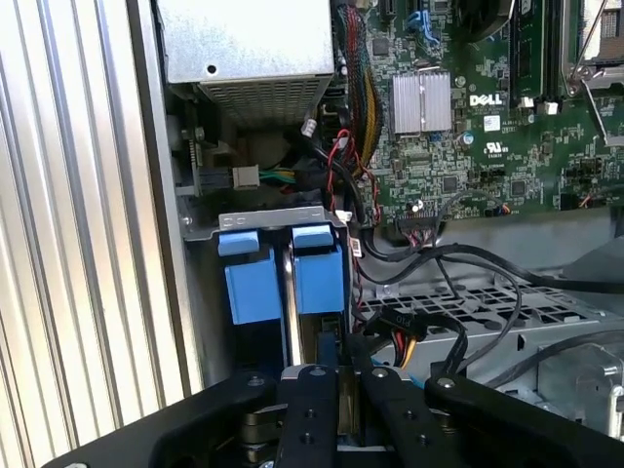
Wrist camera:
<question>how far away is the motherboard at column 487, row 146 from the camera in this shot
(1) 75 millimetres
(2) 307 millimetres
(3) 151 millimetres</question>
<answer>2</answer>
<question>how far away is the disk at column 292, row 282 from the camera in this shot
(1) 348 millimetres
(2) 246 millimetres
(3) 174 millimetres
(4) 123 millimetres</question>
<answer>3</answer>
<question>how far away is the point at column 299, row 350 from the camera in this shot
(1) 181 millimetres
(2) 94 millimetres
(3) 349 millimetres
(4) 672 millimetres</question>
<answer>1</answer>
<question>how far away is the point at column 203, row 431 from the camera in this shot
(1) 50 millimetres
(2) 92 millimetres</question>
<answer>2</answer>
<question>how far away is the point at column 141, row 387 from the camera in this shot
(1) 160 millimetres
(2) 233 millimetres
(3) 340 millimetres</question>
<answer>3</answer>
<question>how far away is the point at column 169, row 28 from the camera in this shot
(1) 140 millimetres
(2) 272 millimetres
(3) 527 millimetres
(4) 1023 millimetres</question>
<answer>1</answer>
